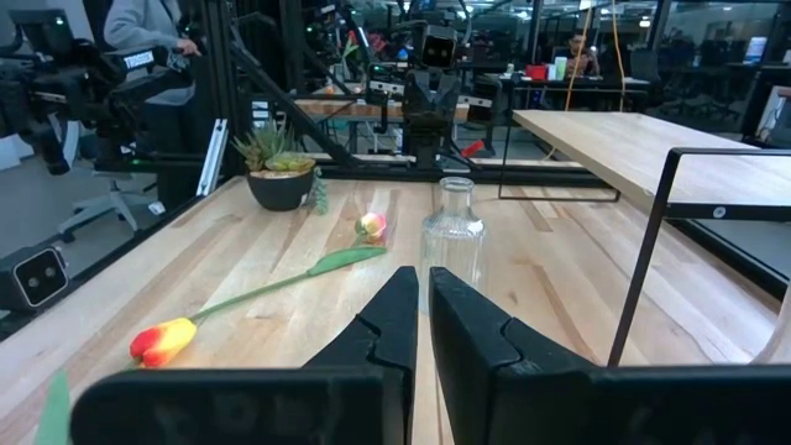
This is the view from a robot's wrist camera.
Question: How far does the camera sit from the vase at x=454, y=230? I need it in mm. A rough figure will do.
Answer: 337 mm

Question: left or right to line up w/ the green stem at x=298, y=278?
Answer: left

Question: to get to the orange-yellow tulip at x=161, y=341, which way does the gripper go and how far on each axis
I need it in mm. A rough figure will do.
Answer: left: 198 mm, down: 150 mm and forward: 170 mm

Question: Sideways adjustment for the vase at x=454, y=230? I need it in mm. A rough figure will do.
Answer: right: 40 mm

Question: In the direction the gripper is pointing, how far off is the green stem at x=298, y=278? I need it in mm. A rough figure will do.
Answer: 285 mm

